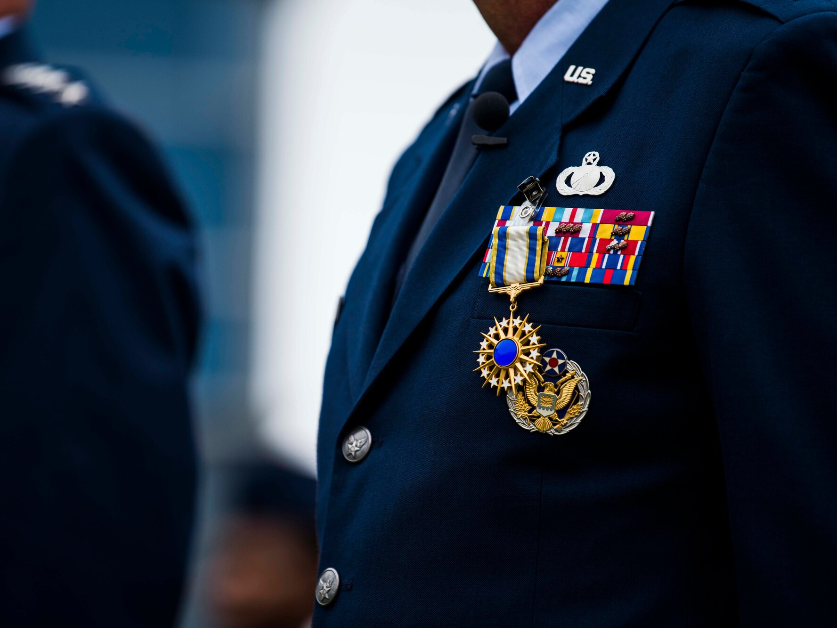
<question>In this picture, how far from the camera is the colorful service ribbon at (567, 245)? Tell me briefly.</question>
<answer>Roughly 92.3 cm from the viewpoint.</answer>
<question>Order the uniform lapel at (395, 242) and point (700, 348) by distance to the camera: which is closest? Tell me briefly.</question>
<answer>Closer: point (700, 348)</answer>
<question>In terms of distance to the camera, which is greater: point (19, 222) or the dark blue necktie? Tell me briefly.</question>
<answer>Point (19, 222) is further away.</answer>
